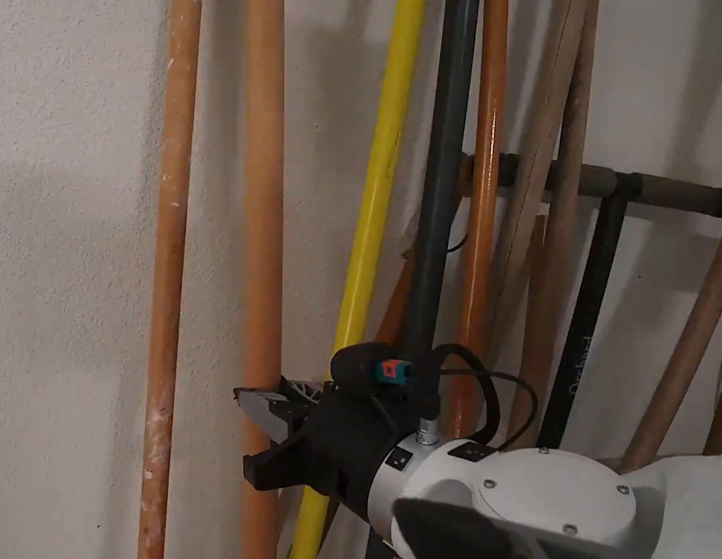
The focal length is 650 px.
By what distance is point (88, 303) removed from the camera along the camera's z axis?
1.856 ft

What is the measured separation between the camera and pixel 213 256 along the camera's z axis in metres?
0.61

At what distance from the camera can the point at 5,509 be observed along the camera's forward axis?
1.898 ft

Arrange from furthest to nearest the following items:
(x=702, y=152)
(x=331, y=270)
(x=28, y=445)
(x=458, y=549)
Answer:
(x=702, y=152)
(x=331, y=270)
(x=28, y=445)
(x=458, y=549)

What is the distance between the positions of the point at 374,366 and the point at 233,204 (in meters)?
0.28

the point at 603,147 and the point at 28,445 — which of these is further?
the point at 603,147

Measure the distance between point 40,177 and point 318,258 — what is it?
0.945ft

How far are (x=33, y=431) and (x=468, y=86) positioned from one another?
527mm

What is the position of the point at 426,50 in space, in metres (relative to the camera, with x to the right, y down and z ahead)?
(0.070, -0.227, 0.668)

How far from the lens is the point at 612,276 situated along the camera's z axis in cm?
89.2

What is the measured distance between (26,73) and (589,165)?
58.2 centimetres

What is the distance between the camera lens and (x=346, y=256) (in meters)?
0.69

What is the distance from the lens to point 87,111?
20.51 inches

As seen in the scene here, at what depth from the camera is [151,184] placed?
566 millimetres

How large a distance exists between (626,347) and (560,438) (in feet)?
0.61

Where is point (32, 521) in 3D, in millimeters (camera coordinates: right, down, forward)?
(-334, 254, 596)

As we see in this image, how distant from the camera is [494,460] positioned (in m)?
0.35

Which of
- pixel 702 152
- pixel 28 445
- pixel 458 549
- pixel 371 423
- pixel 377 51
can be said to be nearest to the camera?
pixel 458 549

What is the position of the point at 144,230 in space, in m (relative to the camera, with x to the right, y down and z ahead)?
(-0.192, -0.049, 0.575)

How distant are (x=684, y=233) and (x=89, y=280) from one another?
0.78 m

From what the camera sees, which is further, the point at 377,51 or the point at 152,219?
the point at 377,51

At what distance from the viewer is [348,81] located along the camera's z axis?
24.97 inches

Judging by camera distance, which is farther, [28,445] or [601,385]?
[601,385]
